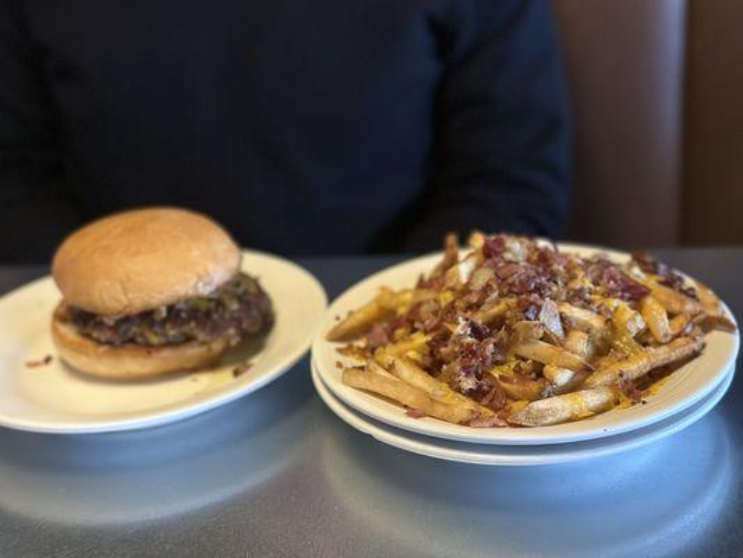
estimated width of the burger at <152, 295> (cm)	12.3
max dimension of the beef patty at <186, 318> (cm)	11.6
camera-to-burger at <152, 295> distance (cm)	70.2
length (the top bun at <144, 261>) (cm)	11.3
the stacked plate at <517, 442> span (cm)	18.3
